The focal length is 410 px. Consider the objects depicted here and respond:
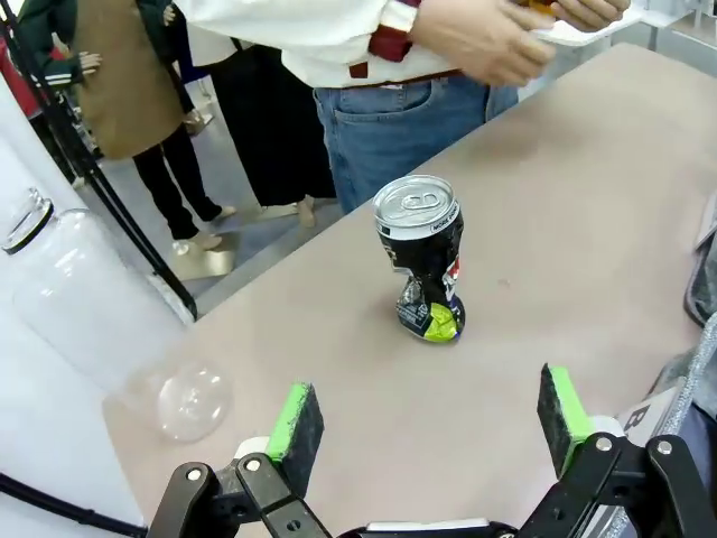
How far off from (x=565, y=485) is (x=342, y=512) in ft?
0.737

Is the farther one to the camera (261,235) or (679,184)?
(261,235)

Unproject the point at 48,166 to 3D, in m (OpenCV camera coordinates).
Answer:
(-0.884, -0.310, 0.883)

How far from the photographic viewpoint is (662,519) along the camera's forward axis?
60 mm

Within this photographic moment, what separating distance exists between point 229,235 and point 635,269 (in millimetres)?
1784

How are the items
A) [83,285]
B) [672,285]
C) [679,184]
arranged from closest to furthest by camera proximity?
[83,285] → [672,285] → [679,184]

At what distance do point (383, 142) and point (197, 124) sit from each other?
2.775 metres

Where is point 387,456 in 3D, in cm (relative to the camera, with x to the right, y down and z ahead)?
(2.0, 13.1, 27.3)

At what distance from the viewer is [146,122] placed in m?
1.259

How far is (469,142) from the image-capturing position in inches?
19.63

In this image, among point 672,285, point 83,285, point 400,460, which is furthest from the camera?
point 672,285

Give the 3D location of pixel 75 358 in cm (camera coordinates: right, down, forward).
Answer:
(-18.0, 5.2, 20.9)

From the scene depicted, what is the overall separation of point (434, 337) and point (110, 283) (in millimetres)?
235

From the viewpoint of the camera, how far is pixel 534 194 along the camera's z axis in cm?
41.6

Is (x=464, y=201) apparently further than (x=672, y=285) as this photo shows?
Yes

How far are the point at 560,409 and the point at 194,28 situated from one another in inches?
54.83

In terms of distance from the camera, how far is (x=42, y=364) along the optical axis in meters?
0.752

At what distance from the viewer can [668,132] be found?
455 mm

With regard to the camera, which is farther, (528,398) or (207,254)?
(207,254)

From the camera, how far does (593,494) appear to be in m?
0.066

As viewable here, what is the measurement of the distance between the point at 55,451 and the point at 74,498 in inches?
5.86

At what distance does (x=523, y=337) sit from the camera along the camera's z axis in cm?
31.2

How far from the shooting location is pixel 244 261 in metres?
1.729
